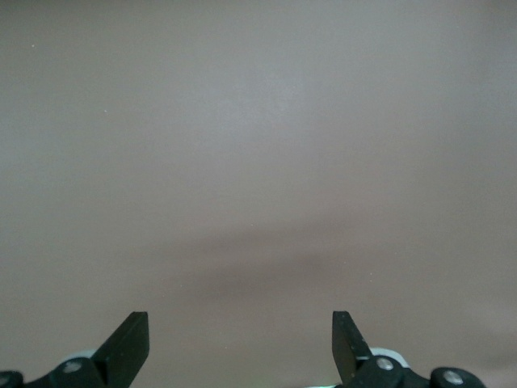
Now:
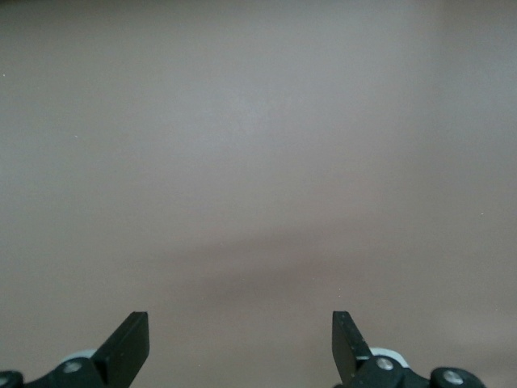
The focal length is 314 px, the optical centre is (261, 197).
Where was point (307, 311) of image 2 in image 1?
[337, 295]
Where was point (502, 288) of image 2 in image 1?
out of view
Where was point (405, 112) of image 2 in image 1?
[446, 90]
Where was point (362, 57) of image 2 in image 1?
[404, 31]
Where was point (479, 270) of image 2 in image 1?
out of view
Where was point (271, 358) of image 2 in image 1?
[299, 342]
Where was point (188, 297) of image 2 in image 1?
[217, 279]
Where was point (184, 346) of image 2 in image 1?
[211, 328]
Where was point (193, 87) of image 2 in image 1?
[226, 61]
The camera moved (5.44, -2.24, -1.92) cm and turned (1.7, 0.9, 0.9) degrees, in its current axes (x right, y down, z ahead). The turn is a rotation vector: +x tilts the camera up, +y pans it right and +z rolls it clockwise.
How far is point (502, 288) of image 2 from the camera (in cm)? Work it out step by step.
Match in image 1: out of view, so can't triangulate
Depth ≈ 67.4 cm
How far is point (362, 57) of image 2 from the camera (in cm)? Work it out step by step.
Match in image 1: (404, 31)
Lens distortion: small
Corrected for the turn = (404, 31) rotated by (-1.7, -0.9, -0.9) degrees = (394, 42)
Shift in x = 394 - 362 = 32 px
Pixels from centre = 394 - 261 = 133 px
Depth = (focal length × move right - pixels from centre × move ahead) / shift = (314 × 5.44 - 133 × (-1.92)) / 32 = (1708.16 - (-255.36)) / 32 = 1963.52 / 32 = 61.4 cm
